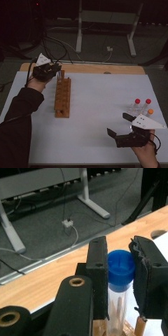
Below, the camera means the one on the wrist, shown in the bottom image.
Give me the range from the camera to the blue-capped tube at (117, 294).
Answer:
Approx. 9.7 cm.
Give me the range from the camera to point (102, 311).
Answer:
Approx. 8.2 cm.
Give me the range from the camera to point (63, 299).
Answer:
Approx. 6.3 cm.
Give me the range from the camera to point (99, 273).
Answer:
Approx. 7.7 cm.
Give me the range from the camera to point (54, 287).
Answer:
Approx. 34.7 cm.
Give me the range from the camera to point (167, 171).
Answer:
Approx. 129.3 cm.
